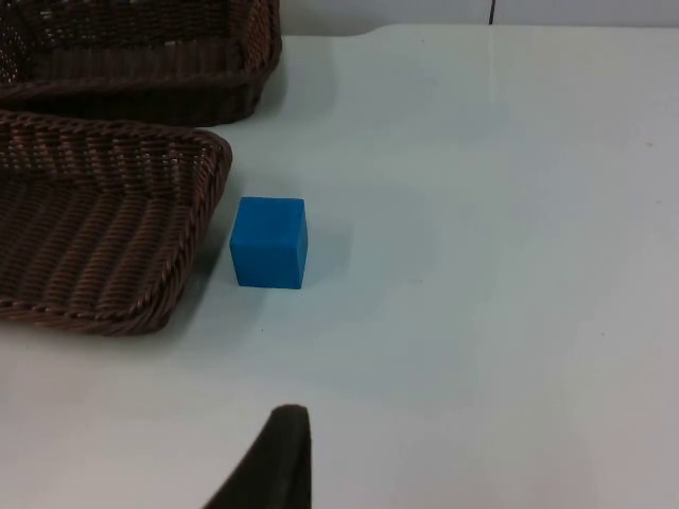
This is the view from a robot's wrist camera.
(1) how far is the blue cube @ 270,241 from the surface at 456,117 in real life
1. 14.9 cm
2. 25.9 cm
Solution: 2
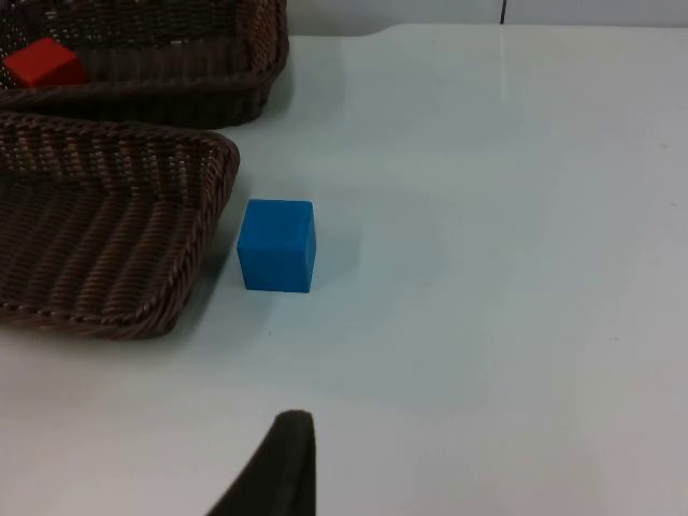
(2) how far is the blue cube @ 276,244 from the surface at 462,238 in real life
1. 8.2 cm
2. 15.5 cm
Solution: 2
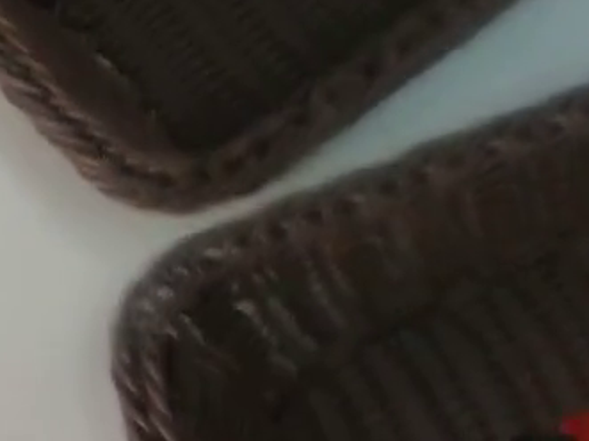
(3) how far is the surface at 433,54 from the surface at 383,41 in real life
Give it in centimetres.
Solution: 1.6 cm.
